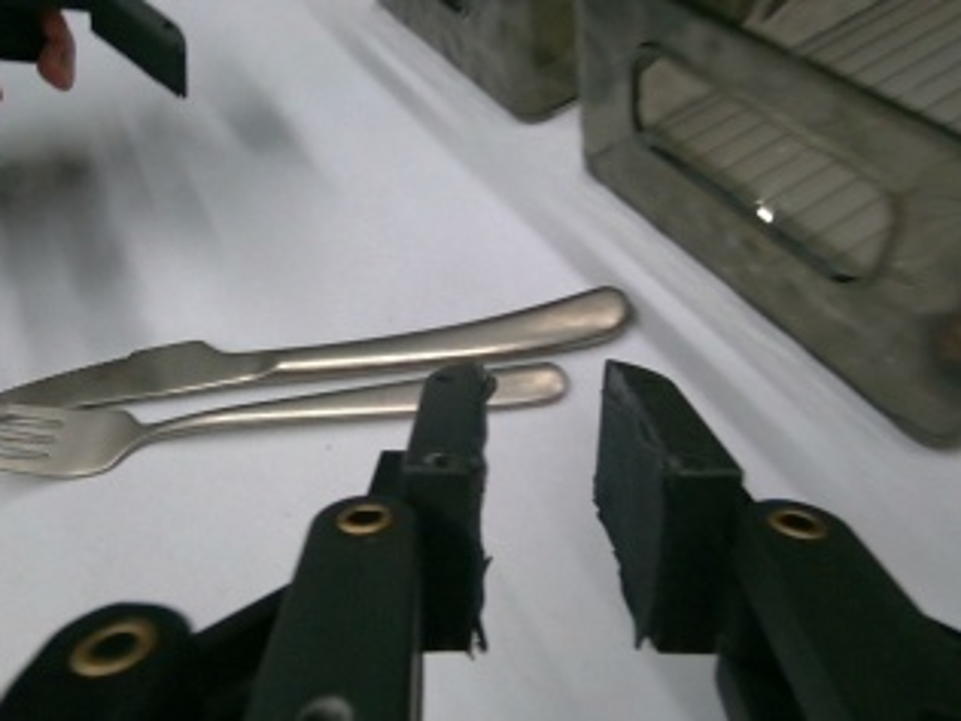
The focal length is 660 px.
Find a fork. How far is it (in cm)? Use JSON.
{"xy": [44, 442], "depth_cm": 20.4}
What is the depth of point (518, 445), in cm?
17.8
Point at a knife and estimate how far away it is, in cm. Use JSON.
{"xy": [180, 369], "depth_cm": 21.2}
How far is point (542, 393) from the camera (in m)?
0.18
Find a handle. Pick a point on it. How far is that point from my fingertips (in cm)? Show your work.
Where the fingertips would meet: pixel (528, 415), depth ≈ 11.2 cm
Handle: pixel (579, 320), depth ≈ 19.3 cm
Ahead = object depth - fingertip depth = 19.3 - 11.2 = 8.1 cm
Right of the fingertips ≈ 2.1 cm
Down from the fingertips ≈ -2.2 cm
Straight-line distance = sqrt(ahead^2 + right^2 + down^2) = sqrt(8.1^2 + 2.1^2 + (-2.2)^2) = 8.7 cm
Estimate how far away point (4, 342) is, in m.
0.24
